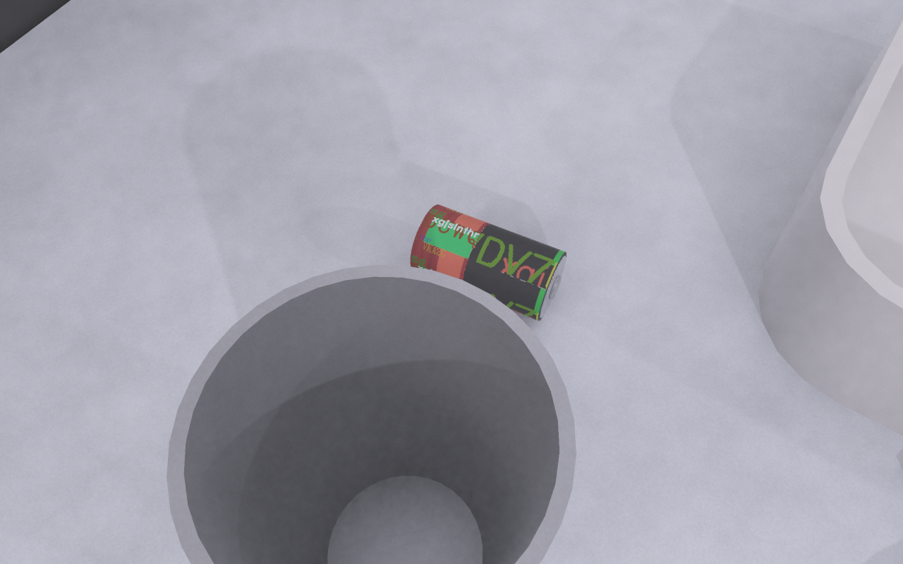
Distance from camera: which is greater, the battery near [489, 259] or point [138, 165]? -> Point [138, 165].
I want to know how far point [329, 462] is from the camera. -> 19.6 cm.
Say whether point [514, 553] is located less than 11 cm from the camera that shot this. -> No.
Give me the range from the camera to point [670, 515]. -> 22.0 cm.
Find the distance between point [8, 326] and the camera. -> 25.9 cm.
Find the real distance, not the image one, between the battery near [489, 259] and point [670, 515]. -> 9.9 cm.
